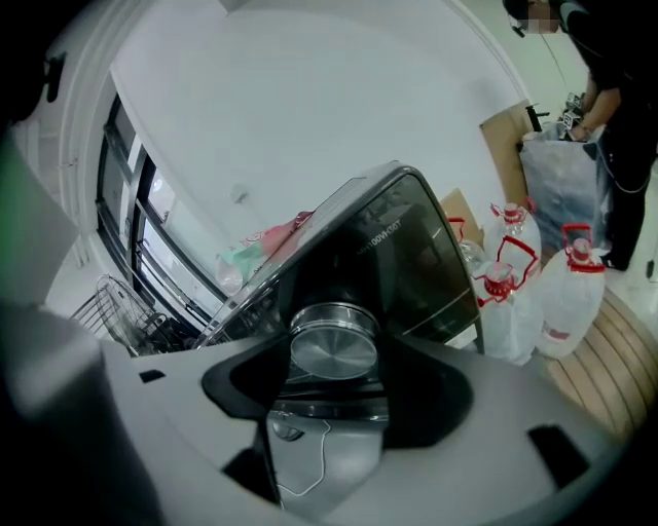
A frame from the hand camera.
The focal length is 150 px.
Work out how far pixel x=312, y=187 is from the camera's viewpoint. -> Around 29.7 in.
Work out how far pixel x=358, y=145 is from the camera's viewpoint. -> Around 25.0 in.
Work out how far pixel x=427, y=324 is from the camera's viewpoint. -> Around 3.8 in.
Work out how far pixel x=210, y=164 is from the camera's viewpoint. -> Around 27.6 in.
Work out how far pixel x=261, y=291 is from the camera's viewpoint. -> Around 3.8 in.
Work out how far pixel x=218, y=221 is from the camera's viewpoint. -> Around 34.7 in.
